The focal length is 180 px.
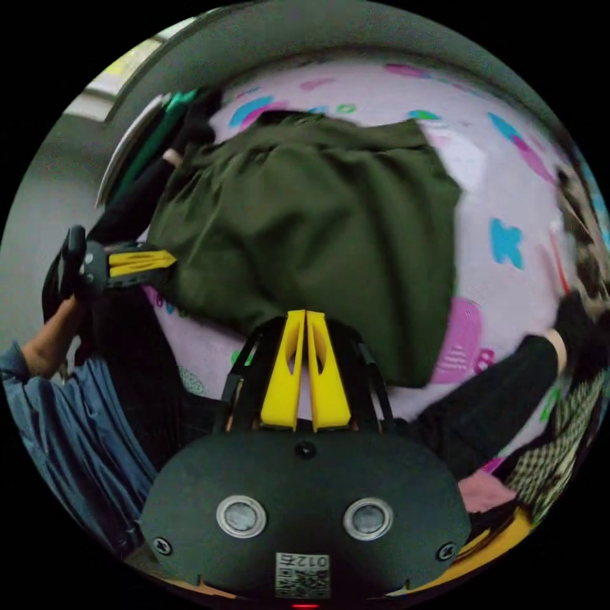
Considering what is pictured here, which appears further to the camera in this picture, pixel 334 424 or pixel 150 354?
pixel 150 354

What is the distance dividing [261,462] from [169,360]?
36.3 centimetres

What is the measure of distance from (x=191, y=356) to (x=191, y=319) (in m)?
0.069

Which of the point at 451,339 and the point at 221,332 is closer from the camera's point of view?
the point at 451,339

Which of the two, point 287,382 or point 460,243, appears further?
point 460,243

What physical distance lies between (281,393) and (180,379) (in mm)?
346

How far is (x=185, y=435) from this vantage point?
0.584 feet

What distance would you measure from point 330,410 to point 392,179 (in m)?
0.186

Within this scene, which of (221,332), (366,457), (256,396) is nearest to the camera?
(366,457)

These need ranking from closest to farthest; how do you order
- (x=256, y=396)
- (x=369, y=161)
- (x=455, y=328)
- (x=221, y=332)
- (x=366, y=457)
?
(x=366, y=457)
(x=256, y=396)
(x=369, y=161)
(x=455, y=328)
(x=221, y=332)

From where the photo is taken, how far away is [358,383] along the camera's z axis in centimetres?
7.2

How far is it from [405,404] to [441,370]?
6.0 cm

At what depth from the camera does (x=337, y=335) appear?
97 mm

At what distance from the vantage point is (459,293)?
15.7 cm

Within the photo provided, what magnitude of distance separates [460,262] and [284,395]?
0.732ft

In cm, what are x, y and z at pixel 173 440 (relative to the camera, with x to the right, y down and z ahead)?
(-20.0, 19.3, 17.9)

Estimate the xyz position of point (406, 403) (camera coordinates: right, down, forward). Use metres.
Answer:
(0.124, 0.114, 0.183)

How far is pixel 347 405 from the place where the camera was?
0.063 metres

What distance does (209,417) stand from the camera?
0.658 feet

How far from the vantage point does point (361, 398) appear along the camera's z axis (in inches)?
2.57

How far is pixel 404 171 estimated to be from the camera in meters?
0.122

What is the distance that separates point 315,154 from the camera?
0.136m

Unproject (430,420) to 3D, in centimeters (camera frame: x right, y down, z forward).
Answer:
(14.8, 12.9, 15.8)
